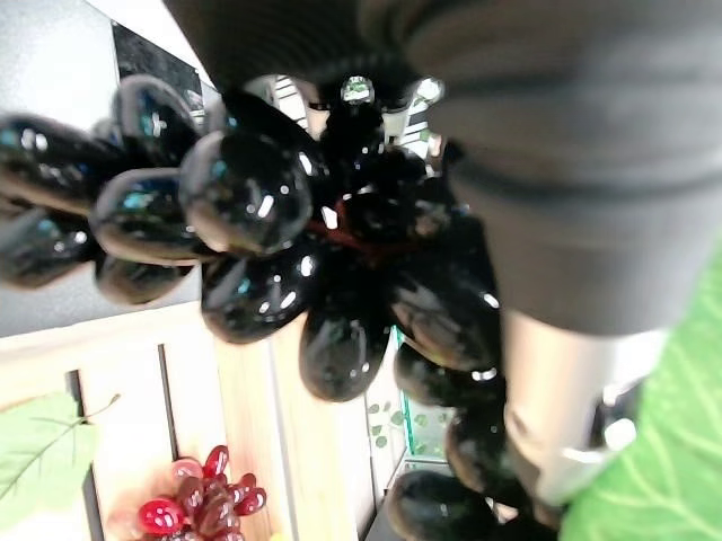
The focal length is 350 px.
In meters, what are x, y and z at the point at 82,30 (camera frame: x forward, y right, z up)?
(0.301, -0.246, 0.223)

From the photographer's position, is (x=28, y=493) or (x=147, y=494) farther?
(x=147, y=494)

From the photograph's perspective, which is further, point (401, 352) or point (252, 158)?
point (401, 352)

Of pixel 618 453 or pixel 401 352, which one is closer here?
pixel 618 453

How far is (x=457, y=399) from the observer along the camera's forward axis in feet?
0.295

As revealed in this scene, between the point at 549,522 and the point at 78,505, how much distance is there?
30.6 cm

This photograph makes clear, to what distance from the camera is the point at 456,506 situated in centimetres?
9.3

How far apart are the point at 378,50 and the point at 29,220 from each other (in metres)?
0.079

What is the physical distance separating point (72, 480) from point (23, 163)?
274mm

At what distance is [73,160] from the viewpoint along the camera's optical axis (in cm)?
7.1

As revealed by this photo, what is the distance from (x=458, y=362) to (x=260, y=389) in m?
0.308

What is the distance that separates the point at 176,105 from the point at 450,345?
81 mm

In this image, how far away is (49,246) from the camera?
7.5 cm

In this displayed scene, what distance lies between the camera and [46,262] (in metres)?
0.076

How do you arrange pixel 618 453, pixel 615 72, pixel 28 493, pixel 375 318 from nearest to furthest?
pixel 615 72 → pixel 618 453 → pixel 375 318 → pixel 28 493

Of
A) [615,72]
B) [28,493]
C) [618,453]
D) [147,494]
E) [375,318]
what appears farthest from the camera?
[147,494]

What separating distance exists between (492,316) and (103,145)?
0.090 metres

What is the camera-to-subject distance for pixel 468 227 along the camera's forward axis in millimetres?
78

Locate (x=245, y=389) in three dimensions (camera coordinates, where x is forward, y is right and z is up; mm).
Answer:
(350, -123, -99)

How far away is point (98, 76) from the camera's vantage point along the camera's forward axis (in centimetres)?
31.0

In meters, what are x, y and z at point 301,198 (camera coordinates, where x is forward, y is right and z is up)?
(0.069, -0.013, 0.018)

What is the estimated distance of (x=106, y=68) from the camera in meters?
0.318

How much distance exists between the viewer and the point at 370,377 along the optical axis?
0.289 ft
